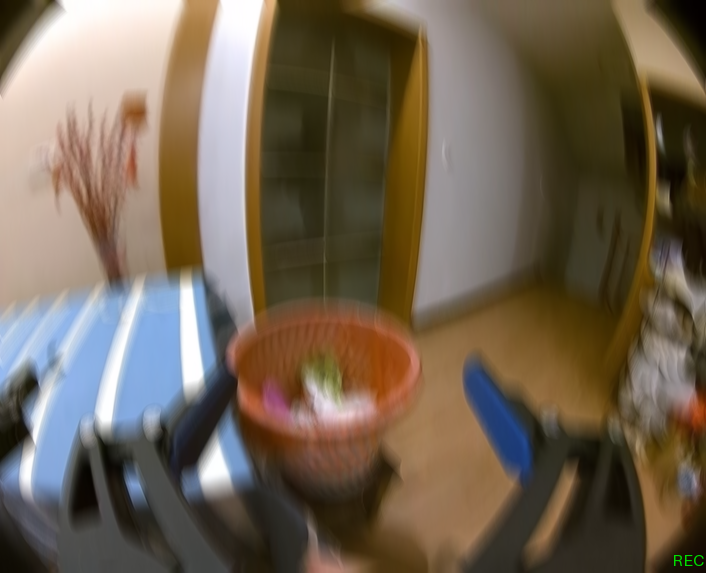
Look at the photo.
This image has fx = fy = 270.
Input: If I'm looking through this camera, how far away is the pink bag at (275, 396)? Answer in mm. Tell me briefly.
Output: I'd say 430 mm.
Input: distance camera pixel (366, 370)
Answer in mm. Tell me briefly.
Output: About 506 mm from the camera.
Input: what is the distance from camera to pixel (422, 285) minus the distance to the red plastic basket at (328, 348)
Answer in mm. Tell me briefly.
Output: Roughly 1295 mm.
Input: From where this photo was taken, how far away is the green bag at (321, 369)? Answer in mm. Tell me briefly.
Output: Somewhere near 513 mm.
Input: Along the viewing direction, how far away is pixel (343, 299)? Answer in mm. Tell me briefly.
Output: That's 1845 mm.
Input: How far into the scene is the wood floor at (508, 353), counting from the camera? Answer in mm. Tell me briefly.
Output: That's 1615 mm.
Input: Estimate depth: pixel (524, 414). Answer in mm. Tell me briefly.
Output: It's about 68 mm away.
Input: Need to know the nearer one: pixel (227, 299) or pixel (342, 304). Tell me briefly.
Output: Pixel (227, 299) is closer.
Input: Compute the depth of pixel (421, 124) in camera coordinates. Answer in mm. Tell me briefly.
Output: I'd estimate 1350 mm.
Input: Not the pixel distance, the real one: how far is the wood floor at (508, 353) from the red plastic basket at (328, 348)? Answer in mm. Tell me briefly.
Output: Just about 1595 mm.
